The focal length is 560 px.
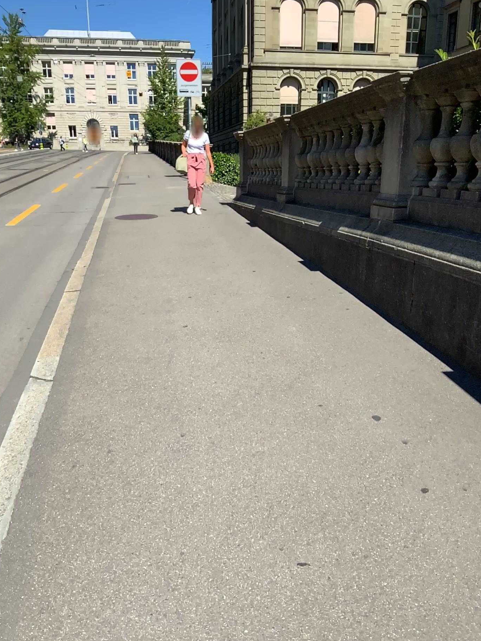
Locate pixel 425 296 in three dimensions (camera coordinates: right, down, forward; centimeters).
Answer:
(120, -15, 365)

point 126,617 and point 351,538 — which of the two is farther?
point 351,538

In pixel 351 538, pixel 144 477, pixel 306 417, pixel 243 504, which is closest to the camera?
pixel 351 538

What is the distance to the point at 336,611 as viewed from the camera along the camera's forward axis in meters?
1.65

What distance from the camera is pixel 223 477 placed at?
230 centimetres

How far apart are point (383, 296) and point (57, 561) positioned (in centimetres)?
311

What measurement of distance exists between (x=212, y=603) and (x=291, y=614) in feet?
0.78

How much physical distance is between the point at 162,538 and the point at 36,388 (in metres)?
2.02

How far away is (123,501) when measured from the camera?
2.17m

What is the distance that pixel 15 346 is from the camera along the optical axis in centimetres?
397

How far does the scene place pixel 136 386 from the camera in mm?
3139

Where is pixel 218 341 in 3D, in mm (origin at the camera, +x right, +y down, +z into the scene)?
(-150, 141, 3736)

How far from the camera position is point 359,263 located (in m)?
4.74

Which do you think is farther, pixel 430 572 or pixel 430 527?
pixel 430 527

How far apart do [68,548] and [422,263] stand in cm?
274

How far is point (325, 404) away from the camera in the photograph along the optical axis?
289 cm

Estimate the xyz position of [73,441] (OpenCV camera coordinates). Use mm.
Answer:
(-776, 562, 2602)

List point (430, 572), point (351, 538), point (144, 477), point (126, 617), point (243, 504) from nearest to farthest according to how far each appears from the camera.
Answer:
point (126, 617) → point (430, 572) → point (351, 538) → point (243, 504) → point (144, 477)

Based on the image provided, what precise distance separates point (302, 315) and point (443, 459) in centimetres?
196

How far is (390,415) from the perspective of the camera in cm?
277

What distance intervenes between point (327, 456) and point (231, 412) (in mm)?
599

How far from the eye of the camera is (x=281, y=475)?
231cm

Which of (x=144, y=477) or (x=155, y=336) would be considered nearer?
(x=144, y=477)
